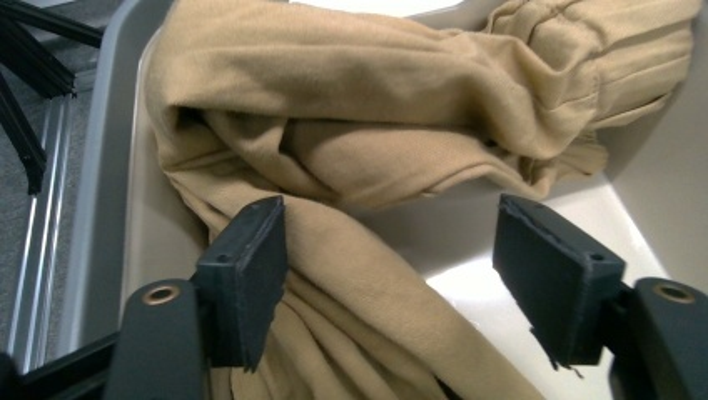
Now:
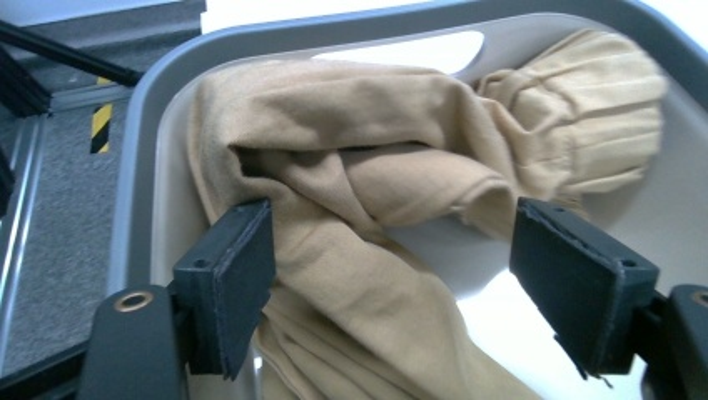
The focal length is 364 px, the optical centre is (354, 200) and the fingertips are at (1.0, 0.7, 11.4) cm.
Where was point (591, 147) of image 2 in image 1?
[620, 80]
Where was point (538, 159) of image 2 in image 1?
[565, 100]
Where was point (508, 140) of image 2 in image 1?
[532, 85]
